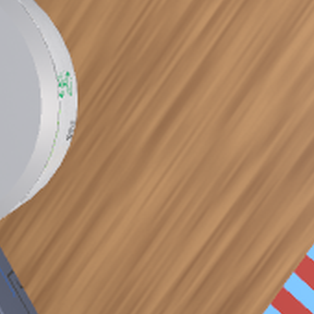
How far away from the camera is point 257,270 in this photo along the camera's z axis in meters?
0.244

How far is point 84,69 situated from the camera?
0.241 meters

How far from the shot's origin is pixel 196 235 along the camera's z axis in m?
0.244

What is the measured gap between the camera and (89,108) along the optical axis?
0.242 m

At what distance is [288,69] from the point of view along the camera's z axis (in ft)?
0.769

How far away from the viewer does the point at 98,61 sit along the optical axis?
0.787ft

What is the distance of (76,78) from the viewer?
241 millimetres

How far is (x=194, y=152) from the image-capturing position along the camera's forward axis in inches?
9.48
